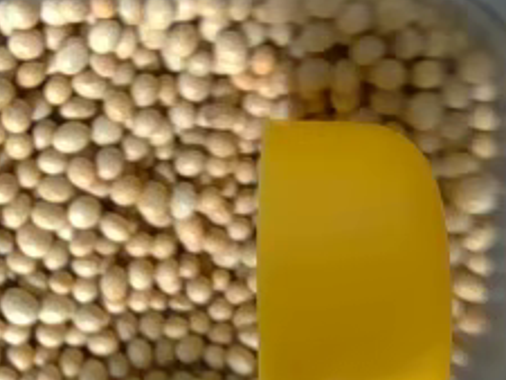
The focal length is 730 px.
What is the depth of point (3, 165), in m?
0.151
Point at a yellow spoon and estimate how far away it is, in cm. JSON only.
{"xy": [354, 277], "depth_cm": 11.5}
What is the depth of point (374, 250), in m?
0.116
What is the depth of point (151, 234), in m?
0.163
